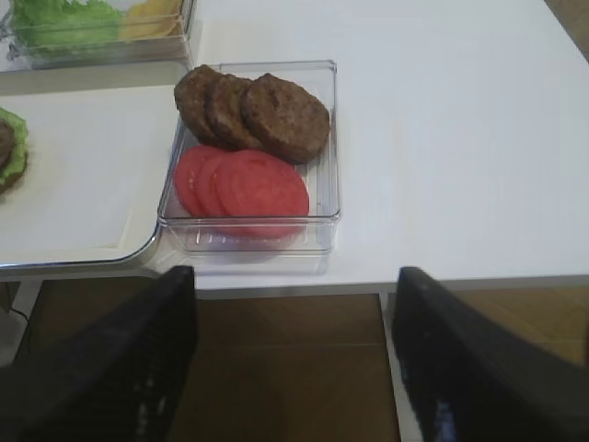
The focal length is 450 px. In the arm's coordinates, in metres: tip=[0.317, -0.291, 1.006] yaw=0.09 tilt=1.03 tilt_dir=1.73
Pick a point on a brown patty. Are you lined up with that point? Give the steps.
Brown patty: pixel (285, 117)
Where the gripper would land if lowered vertically: (326, 439)
Offset right in the image ≈ -0.025 m
Offset up in the image ≈ 0.251 m
Image right, in the arm's axes = (cos(yaw), sin(yaw)) = (cos(0.09), sin(0.09)) = (0.996, 0.090)
Image up, in the arm's axes = (-sin(yaw), cos(yaw)) = (-0.090, 0.996)
Move = offset right × image right + offset up × image up = -0.025 × (0.996, 0.090) + 0.251 × (-0.090, 0.996) = (-0.047, 0.248) m
New position = tip + move = (0.317, -0.291) + (-0.047, 0.248) = (0.270, -0.043) m
Length of the move = √((-0.047)² + 0.248²) = 0.252 m
Lined up (within 0.02 m)? 0.252 ≥ 0.02, so no
